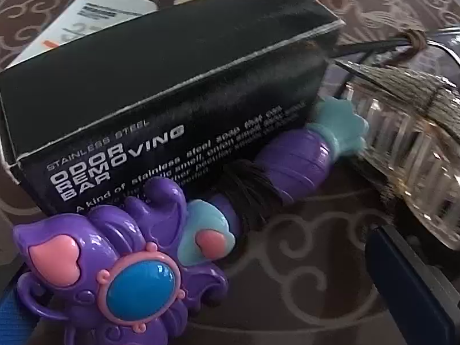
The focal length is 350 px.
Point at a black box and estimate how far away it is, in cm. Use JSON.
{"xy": [181, 90], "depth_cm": 8.2}
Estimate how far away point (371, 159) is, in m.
0.13
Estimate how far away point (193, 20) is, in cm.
9.7
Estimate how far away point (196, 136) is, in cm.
9.6
